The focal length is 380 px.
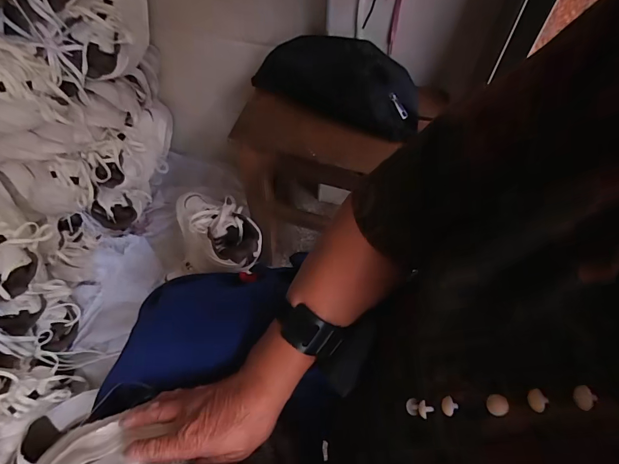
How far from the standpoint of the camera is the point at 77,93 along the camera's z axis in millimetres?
714

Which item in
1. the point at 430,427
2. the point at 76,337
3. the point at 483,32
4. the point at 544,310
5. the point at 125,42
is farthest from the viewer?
the point at 76,337

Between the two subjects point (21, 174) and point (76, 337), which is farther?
point (76, 337)

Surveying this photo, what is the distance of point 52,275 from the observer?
0.850m

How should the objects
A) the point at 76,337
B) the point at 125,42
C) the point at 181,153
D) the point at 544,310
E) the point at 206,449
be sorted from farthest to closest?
the point at 181,153 > the point at 76,337 > the point at 125,42 > the point at 206,449 > the point at 544,310

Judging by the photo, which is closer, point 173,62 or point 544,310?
point 544,310

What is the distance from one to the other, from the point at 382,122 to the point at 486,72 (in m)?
0.210

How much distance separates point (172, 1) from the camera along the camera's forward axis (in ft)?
2.727

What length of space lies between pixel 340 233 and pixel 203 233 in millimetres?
457

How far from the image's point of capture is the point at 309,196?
1.063 meters

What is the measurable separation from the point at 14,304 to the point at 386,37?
30.87 inches

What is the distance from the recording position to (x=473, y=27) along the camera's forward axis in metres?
0.589

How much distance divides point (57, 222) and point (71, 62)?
13.07 inches

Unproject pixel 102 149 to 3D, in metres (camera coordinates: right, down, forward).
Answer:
(-0.426, -0.167, 0.805)

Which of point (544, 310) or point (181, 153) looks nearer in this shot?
point (544, 310)

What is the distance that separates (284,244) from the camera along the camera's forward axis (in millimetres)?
979

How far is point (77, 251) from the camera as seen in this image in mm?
881

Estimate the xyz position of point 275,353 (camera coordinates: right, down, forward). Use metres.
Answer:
(-0.031, 0.112, 0.345)

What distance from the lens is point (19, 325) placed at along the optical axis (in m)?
0.684

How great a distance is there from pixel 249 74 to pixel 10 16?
0.412 metres

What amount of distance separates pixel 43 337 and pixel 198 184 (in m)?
0.511

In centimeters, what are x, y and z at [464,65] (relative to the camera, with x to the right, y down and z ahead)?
(25.3, -27.1, 63.6)

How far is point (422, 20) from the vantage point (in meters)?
0.612
